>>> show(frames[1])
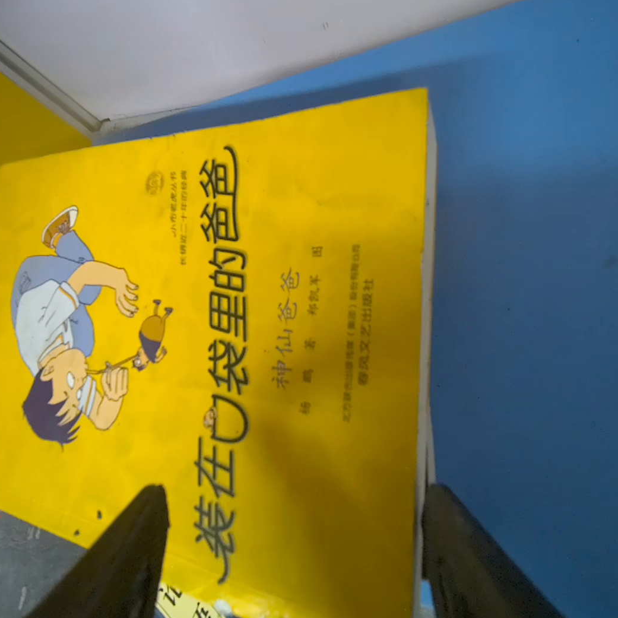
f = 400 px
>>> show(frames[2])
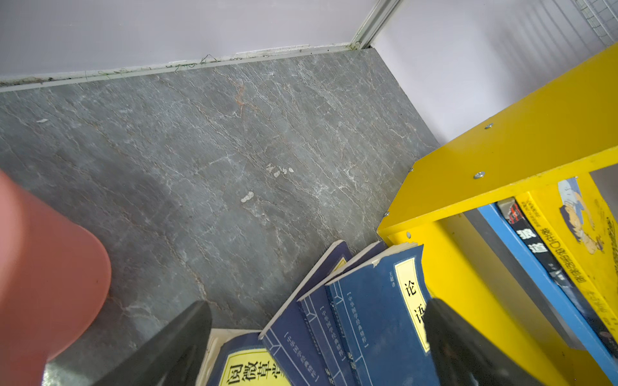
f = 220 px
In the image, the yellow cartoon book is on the right.
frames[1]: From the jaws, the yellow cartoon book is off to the left as seen in the photo.
